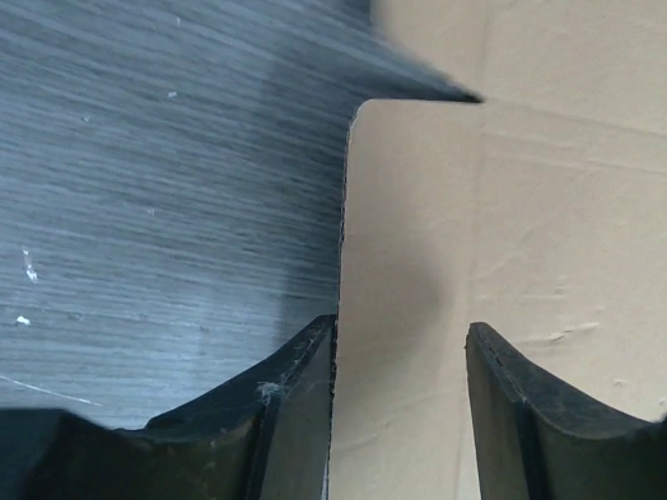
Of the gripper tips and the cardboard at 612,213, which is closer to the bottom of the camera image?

The gripper tips.

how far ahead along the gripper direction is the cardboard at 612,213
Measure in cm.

6.5 centimetres.

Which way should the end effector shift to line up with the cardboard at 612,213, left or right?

Right.

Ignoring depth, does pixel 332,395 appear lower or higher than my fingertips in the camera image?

Lower.

